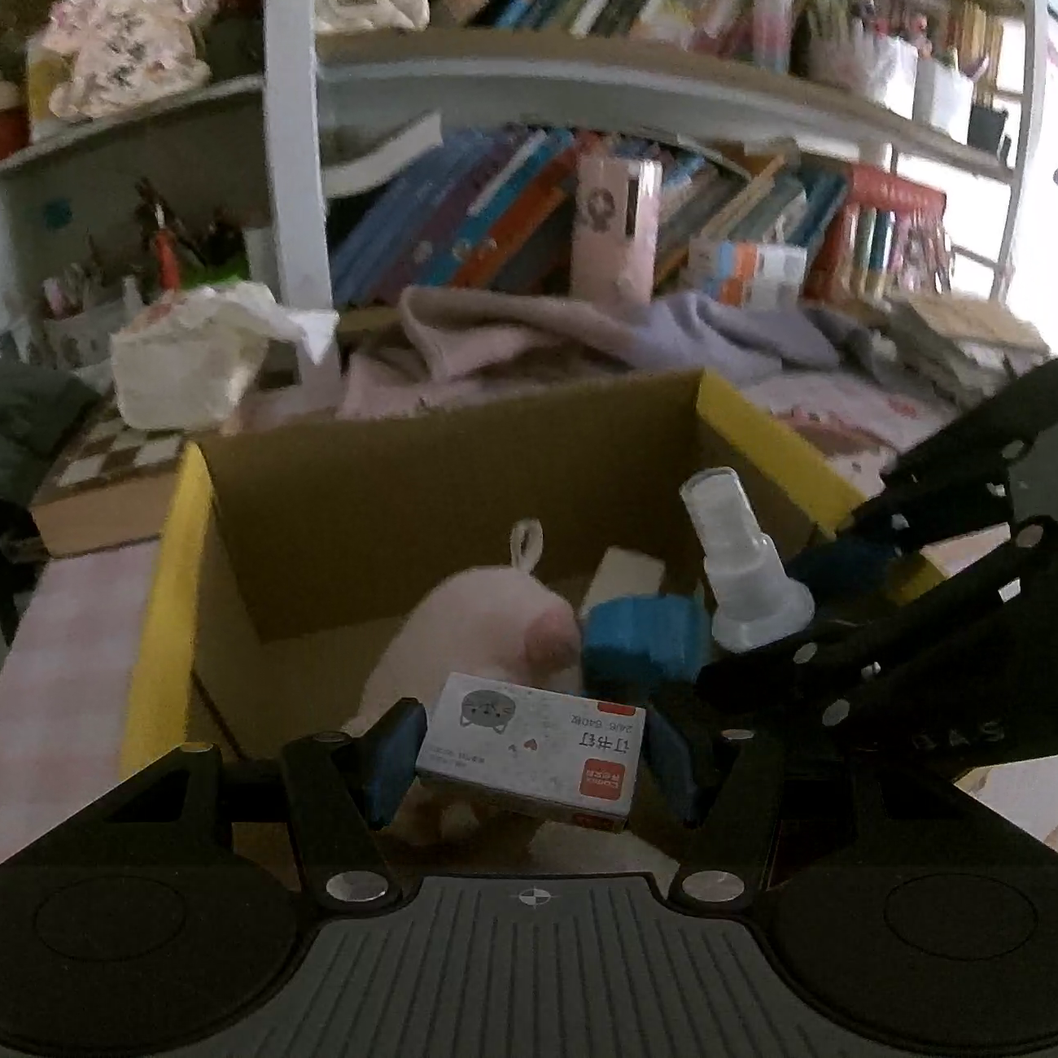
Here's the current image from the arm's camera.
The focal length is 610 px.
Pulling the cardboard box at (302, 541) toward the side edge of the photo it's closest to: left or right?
Left.
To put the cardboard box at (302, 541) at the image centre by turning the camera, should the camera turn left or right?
Left.
